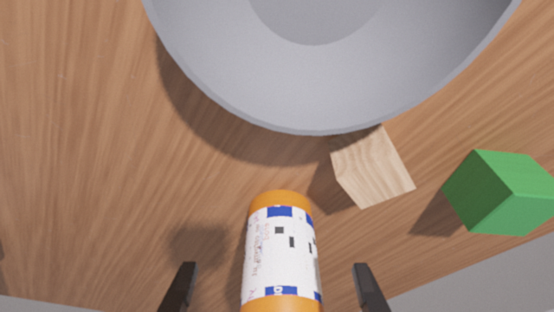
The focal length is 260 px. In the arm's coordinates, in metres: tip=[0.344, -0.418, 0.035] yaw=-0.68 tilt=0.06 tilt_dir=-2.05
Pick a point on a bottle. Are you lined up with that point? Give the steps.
Bottle: at (280, 256)
Where the gripper would land: (274, 152)
Error right in the image ≈ 0.003 m
Error up in the image ≈ -0.037 m
Image right, in the arm's axes = (cos(yaw), sin(yaw)) = (cos(-0.68), sin(-0.68)) = (0.778, -0.629)
Image up, in the arm's axes = (-sin(yaw), cos(yaw)) = (0.629, 0.778)
Move = error right × image right + error up × image up = 0.003 × (0.778, -0.629) + (-0.037) × (0.629, 0.778) = (-0.021, -0.031) m
Target = tip + move = (0.344, -0.418) + (-0.021, -0.031) = (0.323, -0.449) m
Length of the move = √((-0.021)² + (-0.031)²) = 0.037 m
Lined up (within 0.02 m)? 0.037 ≥ 0.02, so no
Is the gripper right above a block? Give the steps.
Block: at (369, 165)
Where the gripper would land: (274, 152)
Error right in the image ≈ 0.049 m
Error up in the image ≈ 0.020 m (measured in the arm's xy plane; from this camera angle, the point appears below the landing spot)
Image right, in the arm's axes = (cos(yaw), sin(yaw)) = (cos(-0.68), sin(-0.68)) = (0.778, -0.629)
Image up, in the arm's axes = (-sin(yaw), cos(yaw)) = (0.629, 0.778)
Move = error right × image right + error up × image up = 0.049 × (0.778, -0.629) + 0.020 × (0.629, 0.778) = (0.051, -0.015) m
Target = tip + move = (0.344, -0.418) + (0.051, -0.015) = (0.395, -0.433) m
Length of the move = √(0.051² + (-0.015)²) = 0.053 m
Lined up (within 0.02 m)? 0.053 ≥ 0.02, so no
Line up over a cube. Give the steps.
Cube: at (500, 193)
Where the gripper would land: (274, 152)
Error right in the image ≈ 0.131 m
Error up in the image ≈ -0.002 m
Image right, in the arm's axes = (cos(yaw), sin(yaw)) = (cos(-0.68), sin(-0.68)) = (0.778, -0.629)
Image up, in the arm's axes = (-sin(yaw), cos(yaw)) = (0.629, 0.778)
Move = error right × image right + error up × image up = 0.131 × (0.778, -0.629) + (-0.002) × (0.629, 0.778) = (0.101, -0.084) m
Target = tip + move = (0.344, -0.418) + (0.101, -0.084) = (0.445, -0.502) m
Length of the move = √(0.101² + (-0.084)²) = 0.131 m
Already lined up (within 0.02 m)? 0.131 ≥ 0.02, so no
